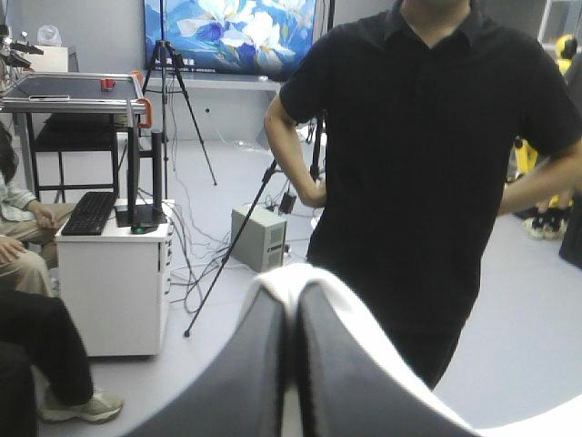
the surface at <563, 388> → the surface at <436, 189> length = 1.65 m
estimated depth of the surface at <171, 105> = 4.74 m
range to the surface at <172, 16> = 4.42 m
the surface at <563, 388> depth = 2.01 m
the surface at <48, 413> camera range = 1.64 m
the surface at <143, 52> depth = 4.53 m
